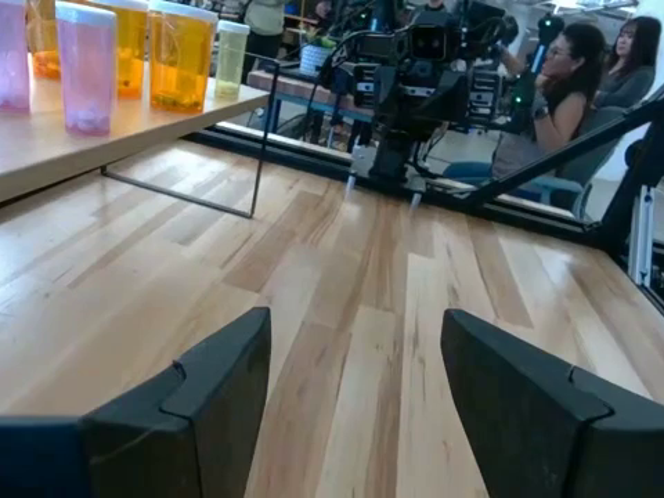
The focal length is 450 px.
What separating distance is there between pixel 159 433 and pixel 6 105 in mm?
278

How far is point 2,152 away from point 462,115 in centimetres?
50.8

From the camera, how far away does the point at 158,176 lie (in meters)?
0.60

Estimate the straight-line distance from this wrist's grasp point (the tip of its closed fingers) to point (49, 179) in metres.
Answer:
0.17

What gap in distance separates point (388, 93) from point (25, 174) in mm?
517

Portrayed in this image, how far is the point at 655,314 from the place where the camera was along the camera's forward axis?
1.801ft

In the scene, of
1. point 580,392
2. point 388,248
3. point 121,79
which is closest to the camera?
point 580,392

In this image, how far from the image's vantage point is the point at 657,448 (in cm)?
4.9

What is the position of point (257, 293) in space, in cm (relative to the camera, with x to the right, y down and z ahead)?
(-6.7, 4.1, 40.4)

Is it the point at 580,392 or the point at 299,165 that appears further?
the point at 299,165

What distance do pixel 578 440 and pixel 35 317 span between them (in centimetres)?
35.4

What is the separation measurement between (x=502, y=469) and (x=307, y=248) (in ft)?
1.43

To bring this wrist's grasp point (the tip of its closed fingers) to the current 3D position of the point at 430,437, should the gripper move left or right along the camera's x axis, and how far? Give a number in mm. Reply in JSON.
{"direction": "right", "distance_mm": 58}

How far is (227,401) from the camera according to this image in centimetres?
6.7

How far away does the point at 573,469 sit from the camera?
0.203 ft

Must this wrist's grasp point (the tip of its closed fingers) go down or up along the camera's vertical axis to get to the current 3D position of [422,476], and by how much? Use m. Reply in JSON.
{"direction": "down", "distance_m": 0.118}

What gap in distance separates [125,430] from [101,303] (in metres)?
0.35

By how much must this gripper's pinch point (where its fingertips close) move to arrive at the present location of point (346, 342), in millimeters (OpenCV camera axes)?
(4, 57, 260)

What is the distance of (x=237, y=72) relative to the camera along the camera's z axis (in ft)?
1.35

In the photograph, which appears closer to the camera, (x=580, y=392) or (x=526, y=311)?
(x=580, y=392)

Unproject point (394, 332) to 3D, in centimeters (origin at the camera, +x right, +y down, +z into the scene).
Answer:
(5.6, 7.4, 39.7)

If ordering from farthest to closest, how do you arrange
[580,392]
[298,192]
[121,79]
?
1. [298,192]
2. [121,79]
3. [580,392]

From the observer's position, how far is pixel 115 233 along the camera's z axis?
443 millimetres

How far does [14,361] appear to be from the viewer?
0.28 meters

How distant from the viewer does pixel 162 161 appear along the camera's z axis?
656mm

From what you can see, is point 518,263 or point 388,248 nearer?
point 388,248

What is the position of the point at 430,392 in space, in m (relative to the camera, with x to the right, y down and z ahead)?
(0.075, 0.108, 0.339)
